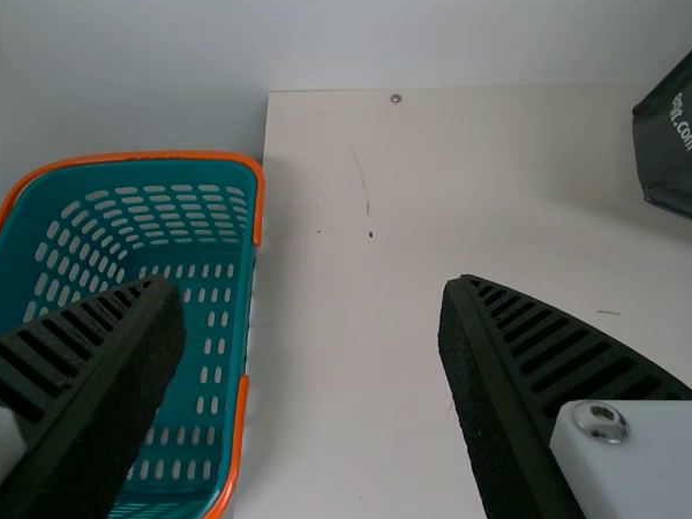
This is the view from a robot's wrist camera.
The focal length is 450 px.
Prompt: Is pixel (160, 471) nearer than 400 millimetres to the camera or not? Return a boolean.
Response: false

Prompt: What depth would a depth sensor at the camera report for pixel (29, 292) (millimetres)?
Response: Roughly 456 millimetres from the viewpoint.

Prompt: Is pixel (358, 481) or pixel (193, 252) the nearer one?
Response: Pixel (358, 481) is nearer.

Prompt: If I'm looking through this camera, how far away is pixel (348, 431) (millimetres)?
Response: The depth is 411 millimetres.

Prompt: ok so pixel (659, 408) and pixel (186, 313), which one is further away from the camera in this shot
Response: Pixel (186, 313) sits farther back.

